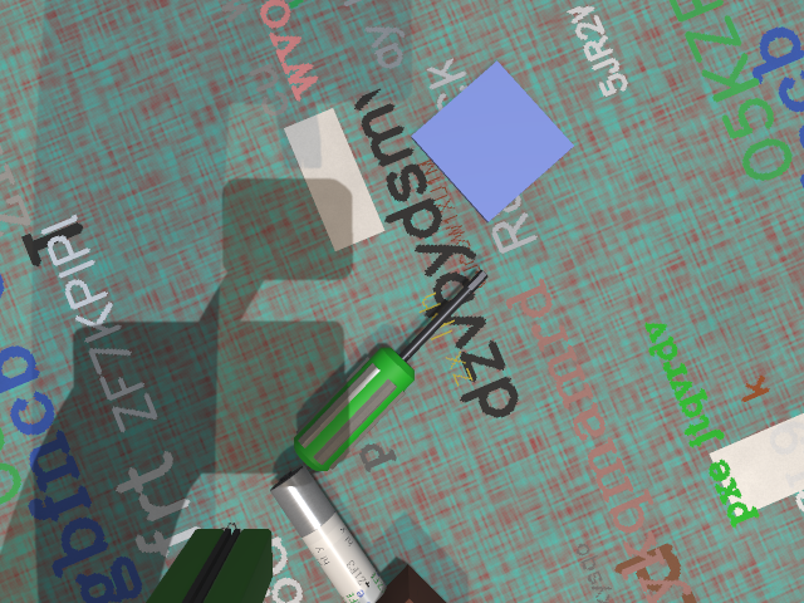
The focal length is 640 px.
The gripper's remaining advance to be level with the battery is 142 mm.
The lateral correction needed for the tile at [491, 141] is to the right.
The screwdriver lies to the gripper's right.
To be in line with pixel [795, 1], the fingertips should slide 217 mm to the right.
The sideways and vertical offset from the gripper's axis to pixel [617, 145] is 132 mm to the right and 98 mm up.
To bring the tool in line with pixel [725, 483], nudge it right.
The approach-axis offset between the TCP and pixel [725, 483] is 166 mm.
The approach depth from the fingertips to the tile at [491, 141] is about 188 mm.
